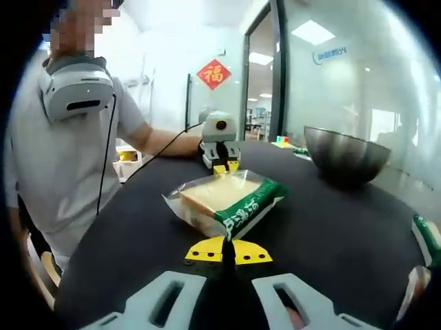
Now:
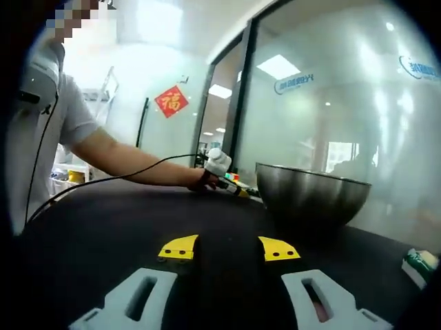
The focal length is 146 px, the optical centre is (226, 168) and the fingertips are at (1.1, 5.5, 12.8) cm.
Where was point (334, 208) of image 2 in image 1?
[362, 165]
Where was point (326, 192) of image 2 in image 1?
[355, 151]
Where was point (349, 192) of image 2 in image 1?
[372, 153]
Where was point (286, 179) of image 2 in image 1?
[325, 140]
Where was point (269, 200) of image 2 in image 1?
[315, 158]
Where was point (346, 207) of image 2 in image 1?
[370, 166]
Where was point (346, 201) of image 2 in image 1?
[370, 160]
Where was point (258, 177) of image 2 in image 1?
[306, 139]
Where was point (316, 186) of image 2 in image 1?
[348, 146]
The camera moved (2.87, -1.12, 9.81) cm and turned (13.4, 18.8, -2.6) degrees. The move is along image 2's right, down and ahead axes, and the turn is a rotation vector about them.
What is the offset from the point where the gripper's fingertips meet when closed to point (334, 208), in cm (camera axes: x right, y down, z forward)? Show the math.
Match in image 1: (362, 165)
Lens distortion: too large to triangulate
Depth ≈ 17.0 cm
Right of the camera ≈ 16.2 cm
Down from the camera ≈ 6.0 cm
Offset = (right, down, depth) - fingertips = (16.2, 6.0, 17.0) - (1.1, 5.5, 12.8) = (15.1, 0.5, 4.2) cm
Between the fingers? no
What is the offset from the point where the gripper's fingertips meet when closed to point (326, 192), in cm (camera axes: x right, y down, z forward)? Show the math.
Match in image 1: (355, 151)
Lens distortion: too large to triangulate
Depth ≈ 17.2 cm
Right of the camera ≈ 14.2 cm
Down from the camera ≈ 3.4 cm
Offset = (right, down, depth) - fingertips = (14.2, 3.4, 17.2) - (1.1, 5.5, 12.8) = (13.1, -2.1, 4.4) cm
Between the fingers? no
